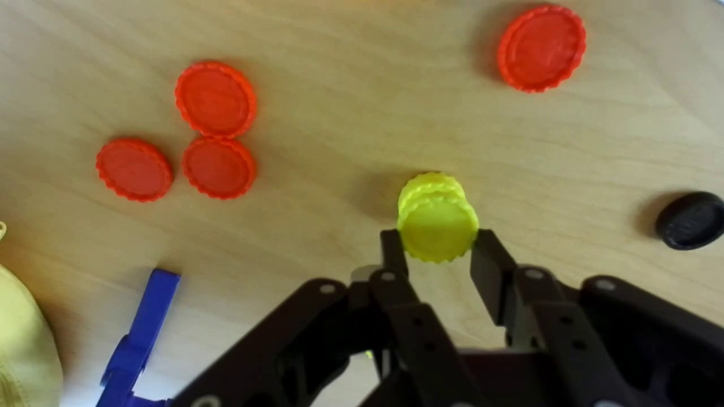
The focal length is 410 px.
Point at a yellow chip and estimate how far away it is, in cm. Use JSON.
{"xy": [439, 234], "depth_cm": 15.9}
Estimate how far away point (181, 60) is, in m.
0.166
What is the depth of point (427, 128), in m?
0.182
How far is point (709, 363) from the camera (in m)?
0.093
